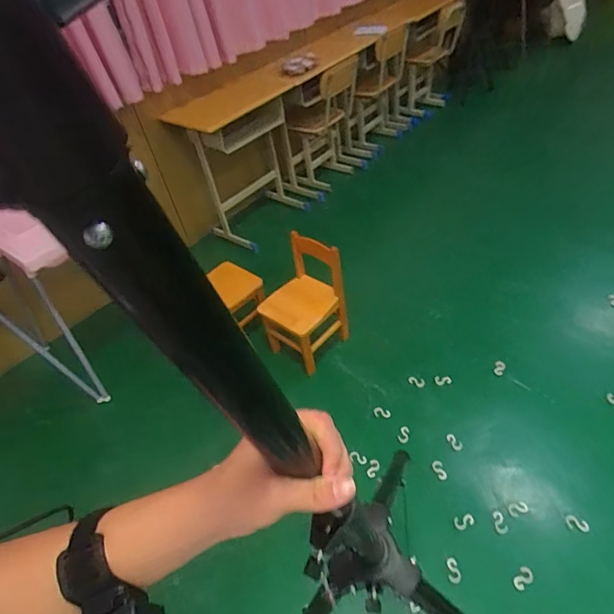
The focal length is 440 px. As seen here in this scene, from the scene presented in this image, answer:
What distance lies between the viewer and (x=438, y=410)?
5.541 feet

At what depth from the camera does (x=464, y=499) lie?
4.787 feet

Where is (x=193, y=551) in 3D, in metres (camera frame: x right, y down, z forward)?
(-0.086, 0.184, 0.332)

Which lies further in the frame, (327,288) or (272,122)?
(272,122)

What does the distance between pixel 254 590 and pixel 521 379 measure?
49.05 inches

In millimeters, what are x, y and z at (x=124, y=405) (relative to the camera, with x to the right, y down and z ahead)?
(-863, 466, 2081)

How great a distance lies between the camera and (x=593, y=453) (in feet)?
5.25

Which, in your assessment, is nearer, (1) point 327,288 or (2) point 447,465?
(2) point 447,465

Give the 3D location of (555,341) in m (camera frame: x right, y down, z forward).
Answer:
(1.094, 0.154, 1.943)

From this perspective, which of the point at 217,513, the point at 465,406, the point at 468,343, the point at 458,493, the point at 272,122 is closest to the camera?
the point at 217,513

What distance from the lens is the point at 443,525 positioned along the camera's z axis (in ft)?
4.62

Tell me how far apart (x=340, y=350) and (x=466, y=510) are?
3.088ft

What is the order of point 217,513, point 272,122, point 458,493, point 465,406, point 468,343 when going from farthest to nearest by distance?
point 272,122 > point 468,343 > point 465,406 > point 458,493 > point 217,513

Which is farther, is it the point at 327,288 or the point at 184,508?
the point at 327,288

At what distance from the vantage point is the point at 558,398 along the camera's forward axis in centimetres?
171.3

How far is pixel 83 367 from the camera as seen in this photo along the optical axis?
2033 millimetres

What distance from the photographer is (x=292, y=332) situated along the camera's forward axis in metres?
1.74

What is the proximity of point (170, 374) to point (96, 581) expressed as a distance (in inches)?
71.01

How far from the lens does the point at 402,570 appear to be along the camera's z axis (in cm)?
57.9

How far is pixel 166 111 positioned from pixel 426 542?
2221 millimetres

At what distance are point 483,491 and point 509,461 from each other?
160mm

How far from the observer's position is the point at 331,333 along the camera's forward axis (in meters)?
1.92

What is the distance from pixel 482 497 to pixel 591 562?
1.052ft
